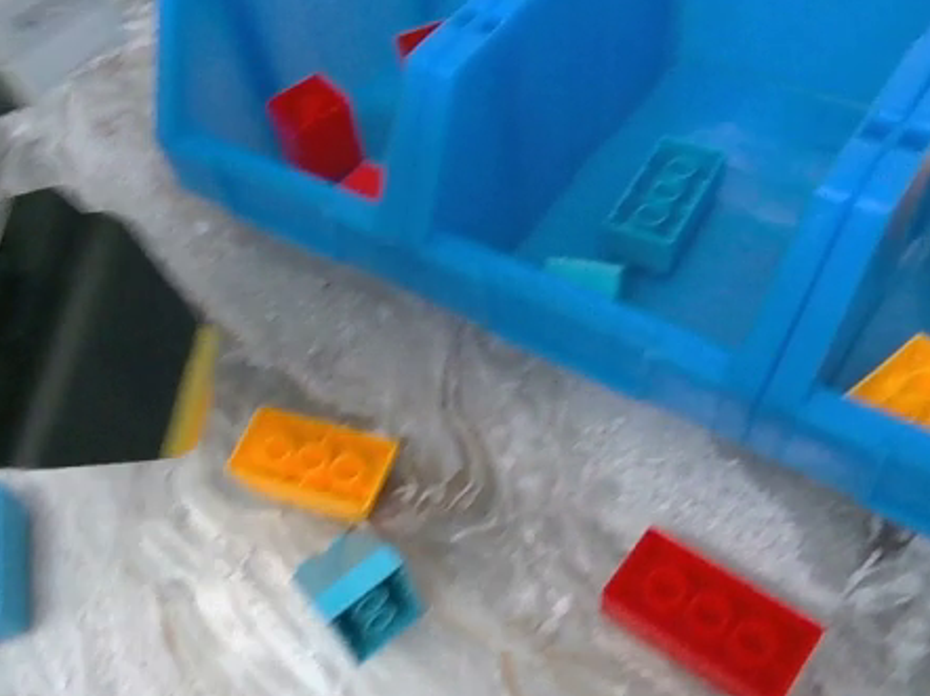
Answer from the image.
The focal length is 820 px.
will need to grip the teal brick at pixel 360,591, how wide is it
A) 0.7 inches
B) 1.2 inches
B
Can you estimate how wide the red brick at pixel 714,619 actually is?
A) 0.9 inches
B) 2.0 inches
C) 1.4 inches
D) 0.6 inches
C
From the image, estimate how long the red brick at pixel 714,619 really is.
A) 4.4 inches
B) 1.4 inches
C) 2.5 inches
C
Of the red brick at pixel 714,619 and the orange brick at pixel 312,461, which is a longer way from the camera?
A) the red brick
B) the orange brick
B
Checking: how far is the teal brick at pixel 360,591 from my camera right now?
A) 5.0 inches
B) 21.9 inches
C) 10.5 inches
C
